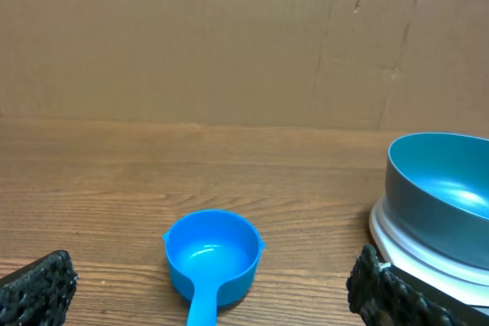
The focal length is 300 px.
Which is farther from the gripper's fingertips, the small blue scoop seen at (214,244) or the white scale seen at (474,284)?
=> white scale
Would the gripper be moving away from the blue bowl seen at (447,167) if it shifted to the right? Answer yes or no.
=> no
